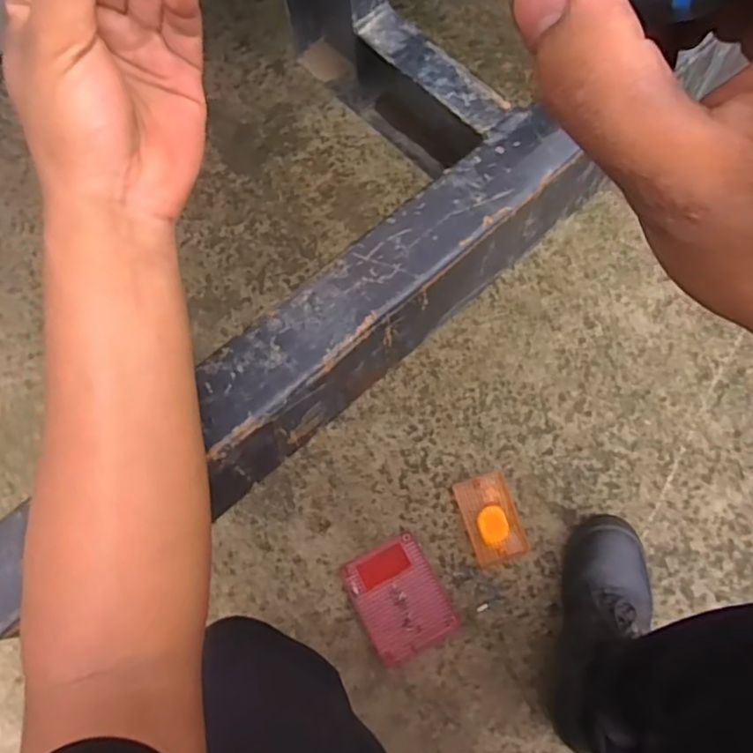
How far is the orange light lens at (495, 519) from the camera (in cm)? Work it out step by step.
Edge pixels: (473, 477), (504, 562)
Actual size ~ 13.4 cm
Apparent size = sqrt((504 - 473)**2 + (562 - 477)**2) = 90 px
Focal length ~ 580 px
Distance = focal length * actual size / apparent size = 580 * 13.4 / 90 = 86.4 cm
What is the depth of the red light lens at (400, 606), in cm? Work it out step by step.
Edge pixels: (373, 550), (426, 648)
Actual size ~ 15.9 cm
Apparent size = sqrt((426 - 373)**2 + (648 - 550)**2) = 111 px
Distance = focal length * actual size / apparent size = 580 * 15.9 / 111 = 83.1 cm
